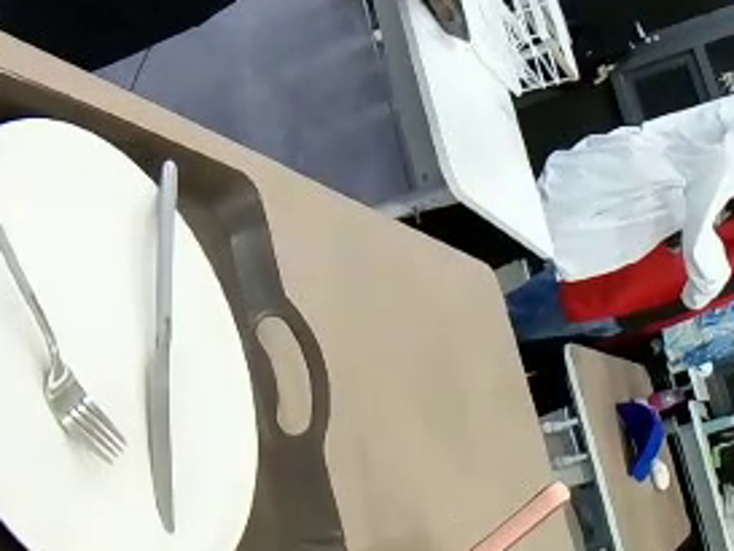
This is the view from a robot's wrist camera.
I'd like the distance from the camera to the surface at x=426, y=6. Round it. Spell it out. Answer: one hundred forty-nine centimetres
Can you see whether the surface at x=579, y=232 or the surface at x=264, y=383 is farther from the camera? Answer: the surface at x=579, y=232
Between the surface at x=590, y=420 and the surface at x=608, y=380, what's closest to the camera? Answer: the surface at x=590, y=420
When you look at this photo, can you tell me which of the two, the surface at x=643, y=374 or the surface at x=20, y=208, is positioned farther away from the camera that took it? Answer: the surface at x=643, y=374
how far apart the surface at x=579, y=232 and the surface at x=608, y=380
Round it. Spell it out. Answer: fifty-seven centimetres
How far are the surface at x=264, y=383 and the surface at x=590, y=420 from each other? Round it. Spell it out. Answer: one hundred fifty-nine centimetres
